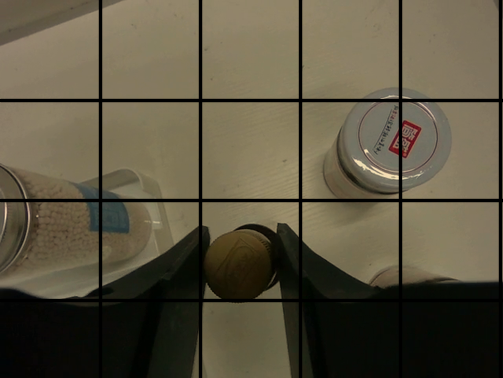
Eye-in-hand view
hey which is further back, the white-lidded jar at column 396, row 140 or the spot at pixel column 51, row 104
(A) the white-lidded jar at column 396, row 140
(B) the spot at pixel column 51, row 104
(B) the spot at pixel column 51, row 104
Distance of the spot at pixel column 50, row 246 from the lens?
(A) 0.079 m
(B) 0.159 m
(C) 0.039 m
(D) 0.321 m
(B) 0.159 m
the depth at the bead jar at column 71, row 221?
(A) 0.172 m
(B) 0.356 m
(A) 0.172 m
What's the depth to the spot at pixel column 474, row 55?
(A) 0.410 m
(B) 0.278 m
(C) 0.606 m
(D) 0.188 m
(B) 0.278 m
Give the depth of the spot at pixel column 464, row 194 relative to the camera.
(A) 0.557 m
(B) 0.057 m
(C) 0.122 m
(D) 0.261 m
(D) 0.261 m
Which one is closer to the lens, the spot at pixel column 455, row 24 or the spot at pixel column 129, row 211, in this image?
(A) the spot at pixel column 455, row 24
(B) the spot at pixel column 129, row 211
(B) the spot at pixel column 129, row 211
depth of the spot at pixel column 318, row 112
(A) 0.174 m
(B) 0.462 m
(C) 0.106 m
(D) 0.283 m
(D) 0.283 m
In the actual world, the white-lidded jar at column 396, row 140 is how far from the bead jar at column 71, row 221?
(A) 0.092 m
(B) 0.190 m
(B) 0.190 m
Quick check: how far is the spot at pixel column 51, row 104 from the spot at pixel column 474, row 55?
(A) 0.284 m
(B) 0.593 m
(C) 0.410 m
(C) 0.410 m
